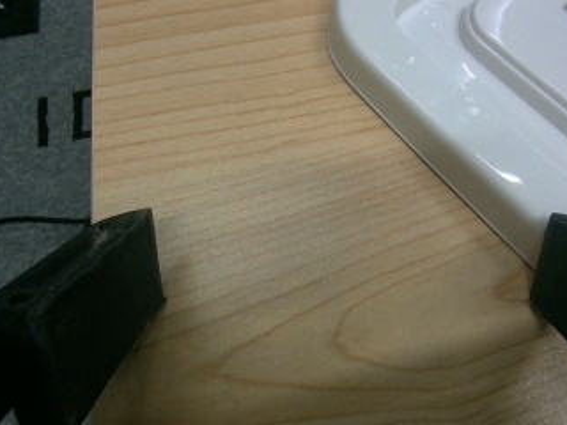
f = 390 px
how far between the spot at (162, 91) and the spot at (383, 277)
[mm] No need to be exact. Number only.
92
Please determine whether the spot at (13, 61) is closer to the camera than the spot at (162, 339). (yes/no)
No
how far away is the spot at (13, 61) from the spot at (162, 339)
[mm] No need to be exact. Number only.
1129
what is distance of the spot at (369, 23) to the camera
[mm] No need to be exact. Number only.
117
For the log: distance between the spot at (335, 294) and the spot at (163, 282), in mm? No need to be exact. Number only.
45
